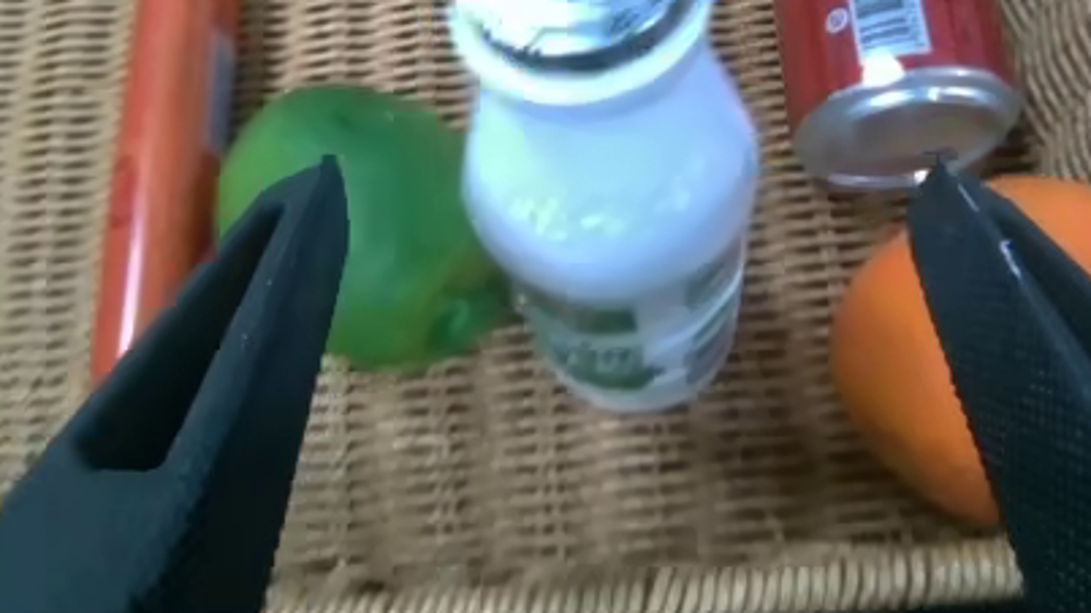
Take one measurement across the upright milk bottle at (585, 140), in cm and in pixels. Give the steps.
Actual span: about 4.9 cm
Edge pixels: (464, 150), (754, 127)
Span in pixels = sqrt((754 - 464)^2 + (150 - 127)^2) = 291 px
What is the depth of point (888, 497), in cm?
22.3
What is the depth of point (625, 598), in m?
0.16
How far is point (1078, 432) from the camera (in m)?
0.09
